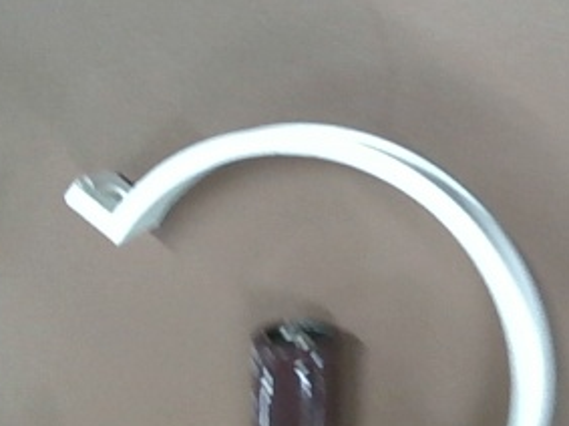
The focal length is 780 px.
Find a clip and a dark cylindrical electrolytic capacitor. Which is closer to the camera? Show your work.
Clip: pixel (493, 288), depth ≈ 23.0 cm
Dark cylindrical electrolytic capacitor: pixel (292, 416), depth ≈ 25.8 cm
Compare the depths: 23.0 < 25.8
Closer to the camera: clip
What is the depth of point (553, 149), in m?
0.237
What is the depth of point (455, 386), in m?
0.264
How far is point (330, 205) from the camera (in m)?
0.262
